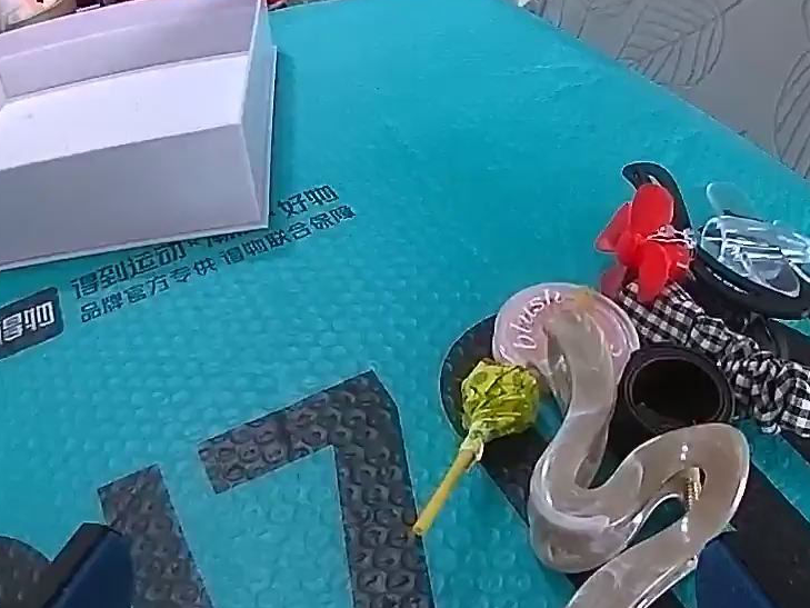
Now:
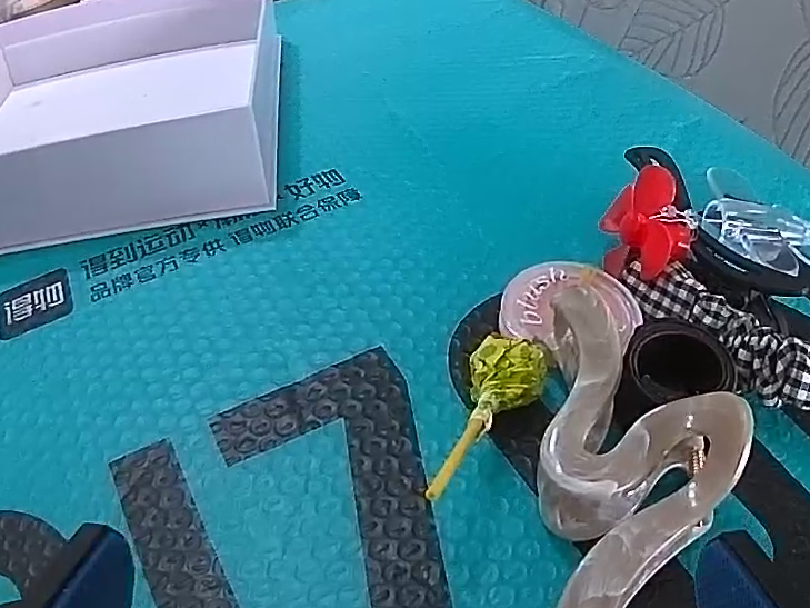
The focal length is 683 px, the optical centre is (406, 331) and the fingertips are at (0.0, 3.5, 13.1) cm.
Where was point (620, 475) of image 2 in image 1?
[613, 509]
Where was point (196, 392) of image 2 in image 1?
[185, 417]
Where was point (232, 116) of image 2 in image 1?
[224, 132]
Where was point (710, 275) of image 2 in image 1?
[709, 296]
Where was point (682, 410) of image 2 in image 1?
[677, 441]
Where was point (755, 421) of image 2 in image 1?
[752, 450]
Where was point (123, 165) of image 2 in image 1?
[115, 182]
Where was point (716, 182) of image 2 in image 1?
[715, 198]
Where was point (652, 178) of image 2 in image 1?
[650, 196]
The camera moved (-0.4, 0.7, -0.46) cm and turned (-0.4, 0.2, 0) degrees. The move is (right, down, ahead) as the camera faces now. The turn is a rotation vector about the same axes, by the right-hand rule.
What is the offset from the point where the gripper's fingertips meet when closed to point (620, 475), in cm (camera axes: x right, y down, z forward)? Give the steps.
Match in image 1: (613, 509)
Lens distortion: too large to triangulate
Depth by eye: about 17.6 cm
Right of the camera: about 5.8 cm
Down from the camera: about 3.9 cm
From the fingertips = (right, down, depth) - fingertips = (5.8, 3.9, 17.6) - (0.0, 3.5, 13.1) = (5.8, 0.4, 4.5) cm
If I closed now, would that point be between the fingertips? no
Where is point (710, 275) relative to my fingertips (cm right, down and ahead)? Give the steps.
Match in image 1: (709, 296)
Lens distortion: too large to triangulate
Depth by eye: about 25.8 cm
Right of the camera: about 12.4 cm
Down from the camera: about -2.3 cm
From the fingertips = (right, down, depth) - fingertips = (12.4, -2.3, 25.8) - (0.0, 3.5, 13.1) = (12.4, -5.8, 12.7) cm
If I closed now, would that point be between the fingertips? no
